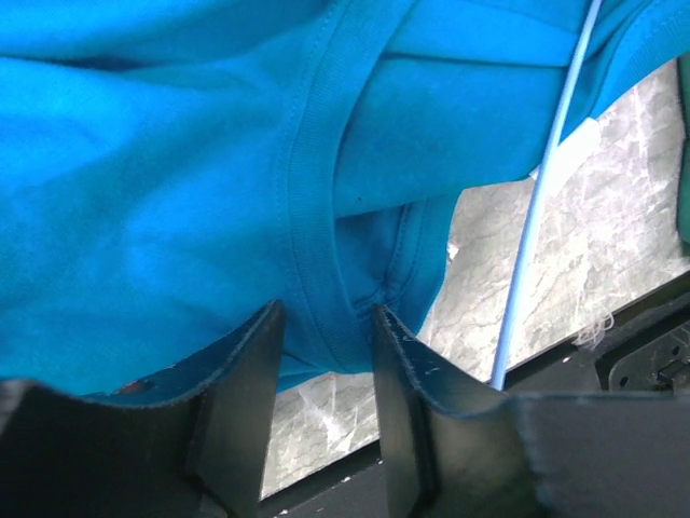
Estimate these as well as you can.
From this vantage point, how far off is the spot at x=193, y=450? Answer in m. 0.063m
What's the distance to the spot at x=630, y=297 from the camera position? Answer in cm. 23.1cm
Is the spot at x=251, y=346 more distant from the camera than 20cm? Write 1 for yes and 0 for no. 0
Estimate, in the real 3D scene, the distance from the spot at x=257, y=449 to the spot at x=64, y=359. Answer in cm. 7.1cm
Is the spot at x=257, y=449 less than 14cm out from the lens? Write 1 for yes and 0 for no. 1
